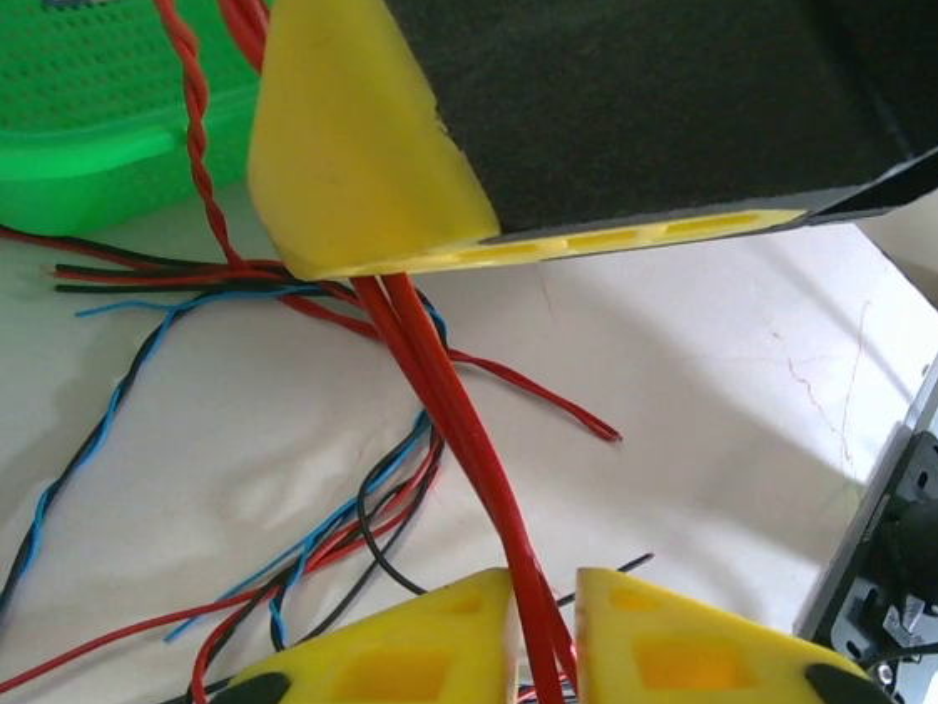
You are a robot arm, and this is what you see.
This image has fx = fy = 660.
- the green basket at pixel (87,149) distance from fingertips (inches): 8
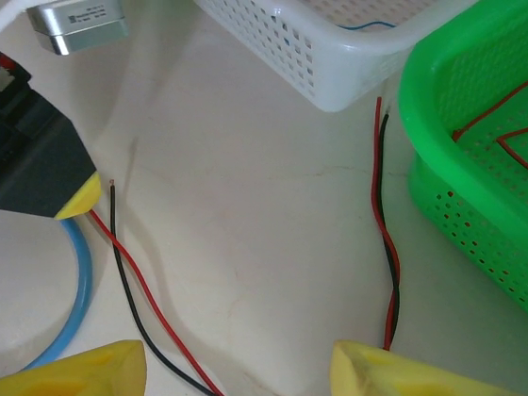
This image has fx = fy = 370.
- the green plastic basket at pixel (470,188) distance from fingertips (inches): 5
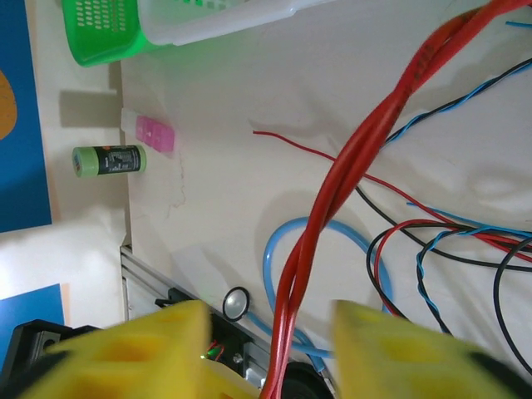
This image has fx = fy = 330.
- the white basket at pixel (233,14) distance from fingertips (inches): 9
